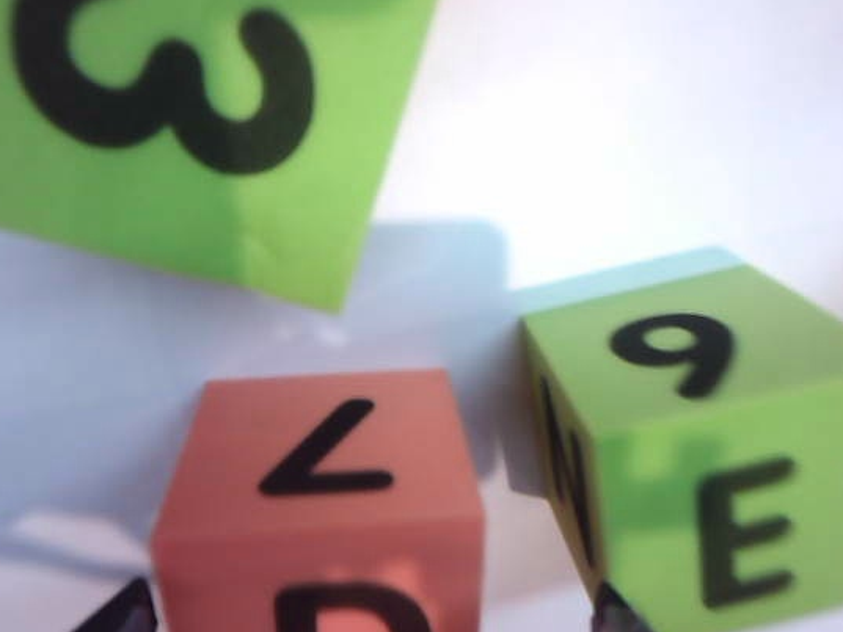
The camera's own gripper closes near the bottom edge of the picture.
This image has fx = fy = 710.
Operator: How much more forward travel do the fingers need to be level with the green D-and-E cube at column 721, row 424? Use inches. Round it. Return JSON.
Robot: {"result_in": 1}
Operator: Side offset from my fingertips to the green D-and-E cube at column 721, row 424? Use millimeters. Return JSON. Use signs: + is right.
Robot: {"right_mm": 53}
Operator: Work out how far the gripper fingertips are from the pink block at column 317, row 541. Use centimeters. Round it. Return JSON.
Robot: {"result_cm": 2}
